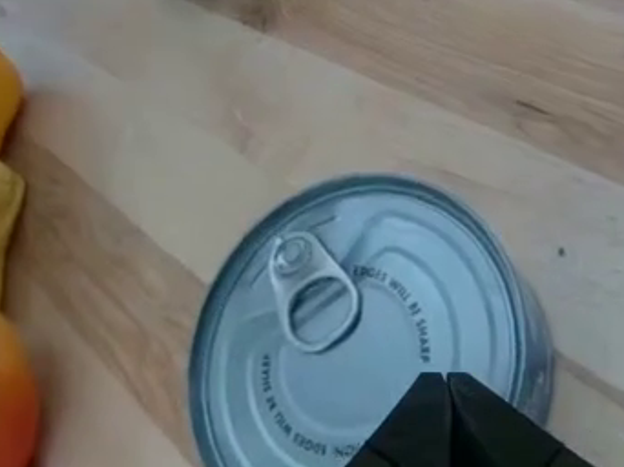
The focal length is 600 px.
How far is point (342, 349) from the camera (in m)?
0.130
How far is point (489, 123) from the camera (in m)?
0.170
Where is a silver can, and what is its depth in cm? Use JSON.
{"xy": [371, 292], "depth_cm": 13.1}
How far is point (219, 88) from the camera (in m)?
0.226
